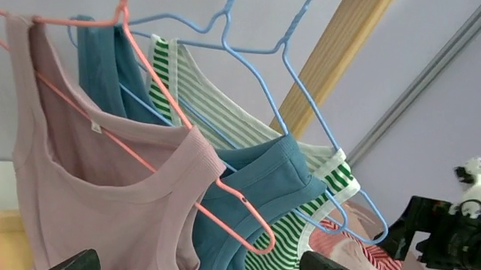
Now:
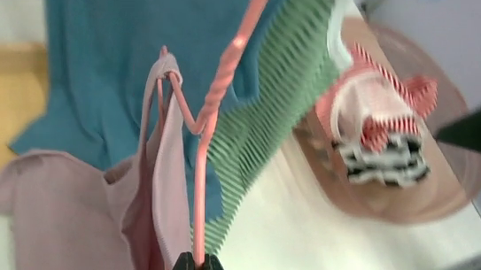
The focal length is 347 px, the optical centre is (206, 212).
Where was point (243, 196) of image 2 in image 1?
out of view
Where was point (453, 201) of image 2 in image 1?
out of view
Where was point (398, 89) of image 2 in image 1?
[367, 257]
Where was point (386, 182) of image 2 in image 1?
out of view
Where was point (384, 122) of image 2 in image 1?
out of view
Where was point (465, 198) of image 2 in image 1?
out of view
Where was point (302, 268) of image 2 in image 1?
out of view
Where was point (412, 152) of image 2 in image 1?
out of view
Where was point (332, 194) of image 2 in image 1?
out of view
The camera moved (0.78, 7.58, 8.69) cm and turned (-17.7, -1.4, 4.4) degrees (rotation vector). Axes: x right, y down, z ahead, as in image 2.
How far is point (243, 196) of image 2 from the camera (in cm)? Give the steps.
Match in image 1: out of view, so can't triangulate
Estimated depth ≈ 57.7 cm
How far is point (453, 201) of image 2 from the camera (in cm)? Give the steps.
Match in image 1: out of view, so can't triangulate
Estimated depth ≈ 59.0 cm
